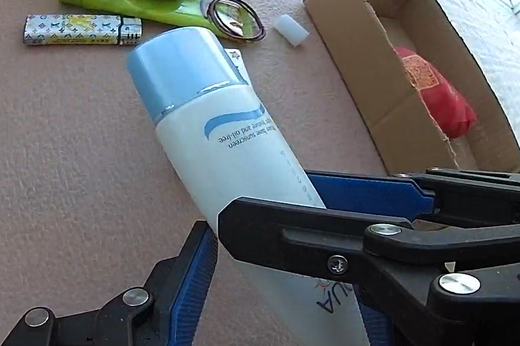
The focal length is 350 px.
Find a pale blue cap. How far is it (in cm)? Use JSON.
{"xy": [185, 63], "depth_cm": 12.4}
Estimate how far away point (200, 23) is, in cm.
24.8
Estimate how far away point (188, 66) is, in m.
0.124
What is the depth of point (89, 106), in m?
0.186
